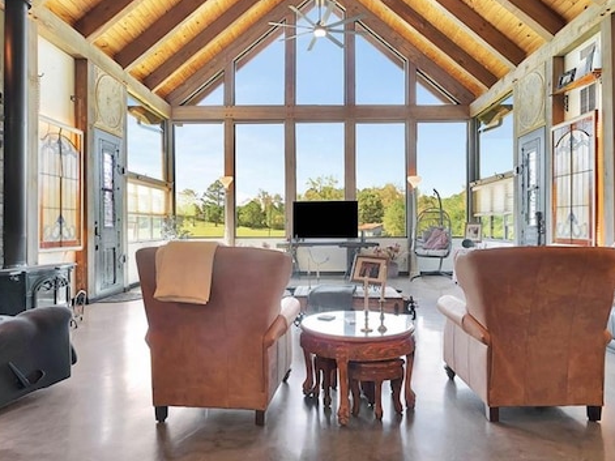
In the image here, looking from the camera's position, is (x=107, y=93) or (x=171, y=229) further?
(x=171, y=229)

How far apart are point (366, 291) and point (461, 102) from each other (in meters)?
7.37

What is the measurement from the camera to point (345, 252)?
881 centimetres

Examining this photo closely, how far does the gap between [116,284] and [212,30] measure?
4.79 meters

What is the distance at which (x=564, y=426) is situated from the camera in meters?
2.34

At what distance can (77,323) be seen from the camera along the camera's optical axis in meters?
4.86

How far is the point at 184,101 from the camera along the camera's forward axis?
8.97 meters

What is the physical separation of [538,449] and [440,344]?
181cm

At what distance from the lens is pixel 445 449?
6.94ft

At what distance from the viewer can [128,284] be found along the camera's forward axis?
7.30 meters

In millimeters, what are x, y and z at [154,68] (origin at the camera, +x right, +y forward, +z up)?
(-2804, 7945, 2983)

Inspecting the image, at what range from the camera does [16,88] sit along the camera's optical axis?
4137 millimetres

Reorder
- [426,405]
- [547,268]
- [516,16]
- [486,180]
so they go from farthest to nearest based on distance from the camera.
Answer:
[486,180] → [516,16] → [426,405] → [547,268]

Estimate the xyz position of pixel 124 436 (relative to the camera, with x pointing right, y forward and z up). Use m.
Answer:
(-0.95, 2.32, -1.08)

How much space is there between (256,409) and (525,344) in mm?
1490

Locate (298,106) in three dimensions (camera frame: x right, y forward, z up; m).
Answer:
(-0.18, 8.88, 2.57)

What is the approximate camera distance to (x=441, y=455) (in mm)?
2070

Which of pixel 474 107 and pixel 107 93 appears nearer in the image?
pixel 107 93

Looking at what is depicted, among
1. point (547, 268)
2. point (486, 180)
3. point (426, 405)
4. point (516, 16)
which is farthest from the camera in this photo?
point (486, 180)

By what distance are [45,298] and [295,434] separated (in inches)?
157

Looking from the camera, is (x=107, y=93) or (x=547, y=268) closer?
(x=547, y=268)

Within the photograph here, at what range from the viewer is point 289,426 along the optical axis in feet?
7.87

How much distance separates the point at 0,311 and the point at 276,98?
6.46 metres
